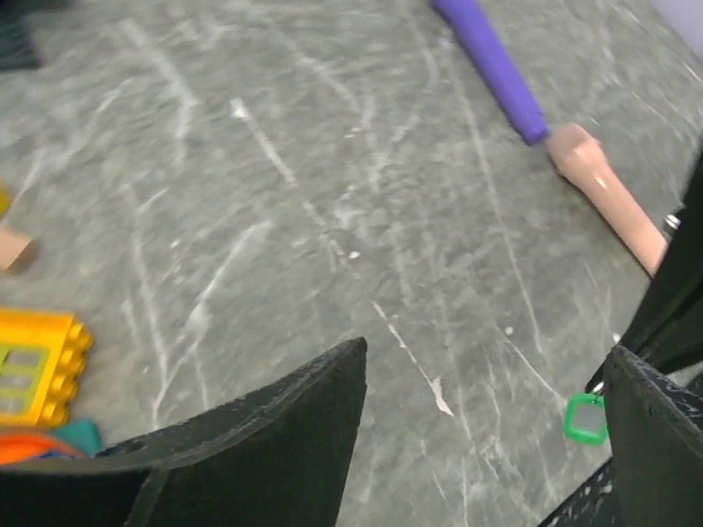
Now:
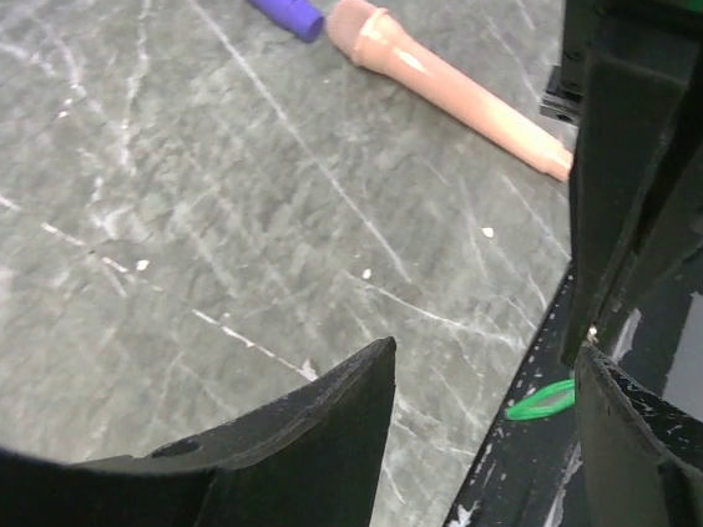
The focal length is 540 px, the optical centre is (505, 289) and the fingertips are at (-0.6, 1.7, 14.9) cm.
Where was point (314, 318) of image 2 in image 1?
[457, 347]
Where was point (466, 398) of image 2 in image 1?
[552, 468]
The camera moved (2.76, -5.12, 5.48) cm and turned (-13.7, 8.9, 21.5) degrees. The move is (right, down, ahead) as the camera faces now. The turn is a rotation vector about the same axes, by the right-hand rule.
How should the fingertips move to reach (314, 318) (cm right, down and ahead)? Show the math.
In image 1: (457, 347)
Lens distortion: small
Without the rotation = (457, 347) rotated by (13.7, -8.9, -21.5) degrees = (373, 250)
Parallax in y = 250 - 318 = -68 px
Pixels from centre = 250 - 289 = -39 px
Depth = (focal length * move down - pixels from centre * move ahead) / parallax = (540 * (-5.12) - (-39) * 5.48) / (-68) = (-2764.8 - (-213.72)) / (-68) = -2551.08 / (-68) = 37.5 cm
Right of the camera = (x - centre x) * depth / focal length = (314 - 505) * 37.5 / 540 = -13.3 cm
Down from the camera = (y - centre y) * depth / focal length = (318 - 289) * 37.5 / 540 = 2.0 cm
Offset = (right, down, depth) - fingertips = (-13.3, 2.0, 37.5) - (-0.6, 1.7, 14.9) = (-12.7, 0.3, 22.6) cm
Between the fingers? no
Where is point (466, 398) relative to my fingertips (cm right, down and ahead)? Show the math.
In image 1: (552, 468)
Lens distortion: small
Without the rotation = (552, 468) rotated by (13.7, -8.9, -21.5) degrees = (505, 322)
Parallax in y = 322 - 398 = -76 px
Pixels from centre = 322 - 289 = 33 px
Depth = (focal length * move down - pixels from centre * move ahead) / parallax = (540 * (-5.12) - 33 * 5.48) / (-76) = (-2764.8 - 180.84) / (-76) = -2945.64 / (-76) = 38.8 cm
Right of the camera = (x - centre x) * depth / focal length = (466 - 505) * 38.8 / 540 = -2.8 cm
Down from the camera = (y - centre y) * depth / focal length = (398 - 289) * 38.8 / 540 = 7.8 cm
Offset = (right, down, depth) - fingertips = (-2.8, 7.8, 38.8) - (-0.6, 1.7, 14.9) = (-2.2, 6.1, 23.9) cm
Between the fingers? no
